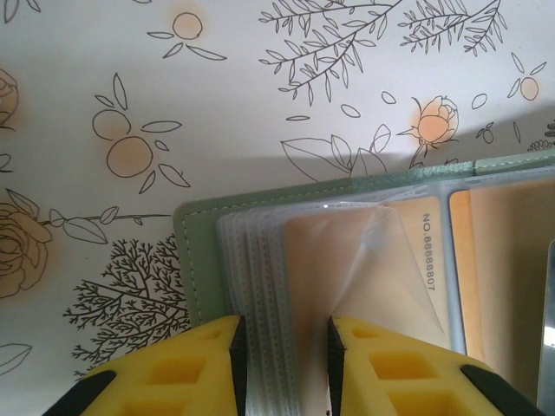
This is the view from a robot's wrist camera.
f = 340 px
Input: How far is the spot at column 345, row 239 from where the picture was taken (cm)?
Output: Looking through the camera, the spot at column 345, row 239 is about 9.5cm away.
Input: how far away is the spot at column 83, row 282 from the camera in this shot
(Unit: cm)
Output: The z-distance from the camera to the spot at column 83, row 282 is 9.5cm.
Input: From the camera, how far is the spot at column 20, row 237 (cm)?
Output: The spot at column 20, row 237 lies at roughly 9.0cm from the camera.
Input: Please report the distance between the lens and the spot at column 540, row 224. (Unit: cm)
Output: From where the picture was taken, the spot at column 540, row 224 is about 11.4cm away.
Input: How far away from the viewer does the spot at column 403, row 126 sit (cm)?
Output: The camera is separated from the spot at column 403, row 126 by 12.0cm.
Input: How far from the spot at column 403, row 126 is the spot at column 83, row 282 (cm)?
Output: The straight-line distance between the spot at column 83, row 282 and the spot at column 403, row 126 is 11.4cm.
Input: Would you say the spot at column 468, row 322 sits under 5cm away from the camera? Write 1 for yes and 0 for no.
Output: 0
